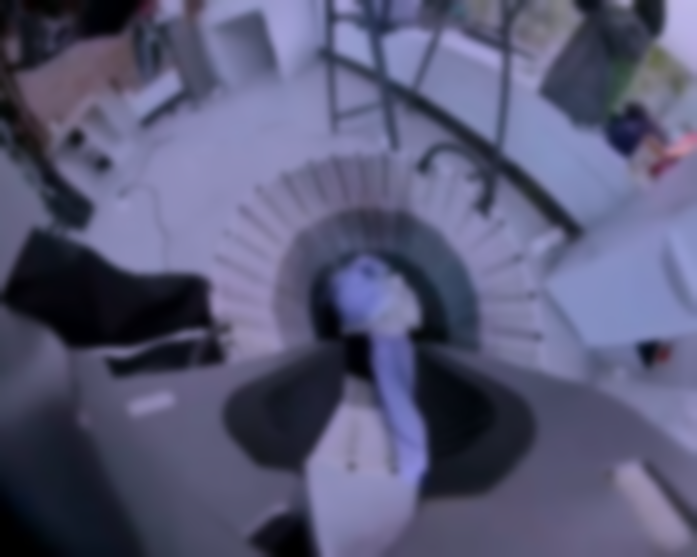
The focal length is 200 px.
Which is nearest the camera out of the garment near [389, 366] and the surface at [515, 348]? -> The surface at [515, 348].
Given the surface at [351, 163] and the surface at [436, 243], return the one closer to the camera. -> The surface at [351, 163].
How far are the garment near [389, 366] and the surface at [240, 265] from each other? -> 331 mm.
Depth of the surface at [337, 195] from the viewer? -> 372 mm.
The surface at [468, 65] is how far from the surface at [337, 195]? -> 790 mm.
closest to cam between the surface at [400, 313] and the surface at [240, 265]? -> The surface at [240, 265].
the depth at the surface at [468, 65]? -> 435 mm.
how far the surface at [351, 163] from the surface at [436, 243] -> 228 mm.
